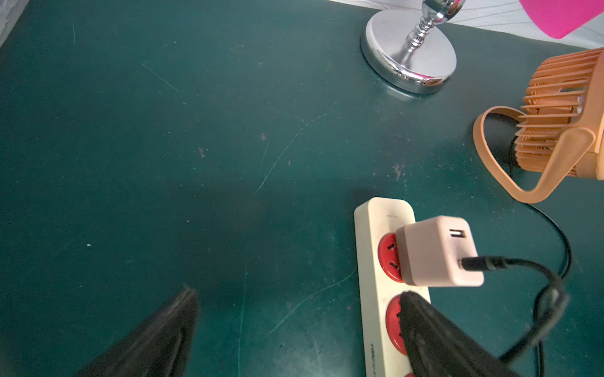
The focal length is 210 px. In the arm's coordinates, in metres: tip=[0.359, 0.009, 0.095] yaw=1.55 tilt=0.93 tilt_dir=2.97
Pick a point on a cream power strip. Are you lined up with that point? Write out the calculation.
Cream power strip: at (380, 215)
Where the gripper would land if lowered straight down: (279, 297)
Gap right in the image ≈ 0.083 m
Gap up in the image ≈ 0.060 m
Image right, in the arm's axes = (cos(yaw), sin(yaw)) = (cos(1.55), sin(1.55)) = (0.021, 1.000)
Image up, in the arm's axes = (-sin(yaw), cos(yaw)) = (-1.000, 0.021)
Move = gap right × image right + gap up × image up = 0.083 × (0.021, 1.000) + 0.060 × (-1.000, 0.021) = (-0.058, 0.084) m
Target = tip + move = (0.359, 0.009) + (-0.058, 0.084) = (0.301, 0.093) m
Distance to move = √((-0.058)² + 0.084²) = 0.102 m
Lined up (within 0.02 m)? 0.102 ≥ 0.02, so no
